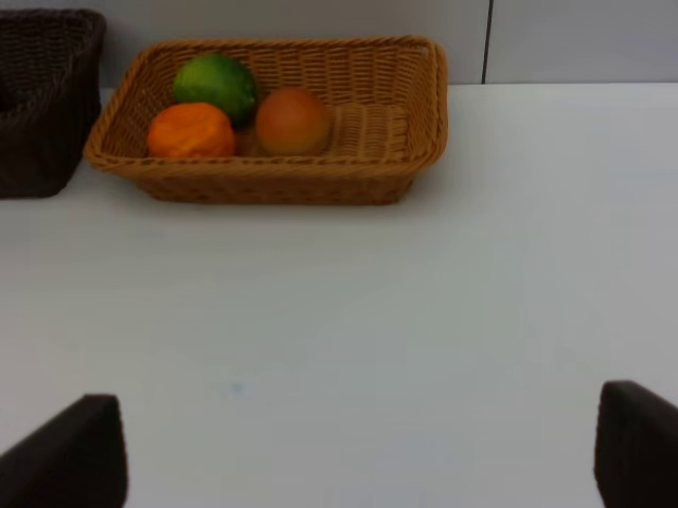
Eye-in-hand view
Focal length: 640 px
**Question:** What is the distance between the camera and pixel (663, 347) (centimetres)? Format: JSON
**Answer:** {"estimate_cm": 43}

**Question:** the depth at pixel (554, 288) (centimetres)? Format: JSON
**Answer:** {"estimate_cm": 47}

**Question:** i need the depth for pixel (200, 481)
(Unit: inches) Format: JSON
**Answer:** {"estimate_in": 16}

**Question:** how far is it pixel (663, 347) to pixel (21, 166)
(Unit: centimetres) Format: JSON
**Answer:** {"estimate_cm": 52}

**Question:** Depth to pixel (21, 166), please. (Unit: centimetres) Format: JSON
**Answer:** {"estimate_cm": 55}

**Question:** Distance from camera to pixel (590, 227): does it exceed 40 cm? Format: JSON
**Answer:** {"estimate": true}

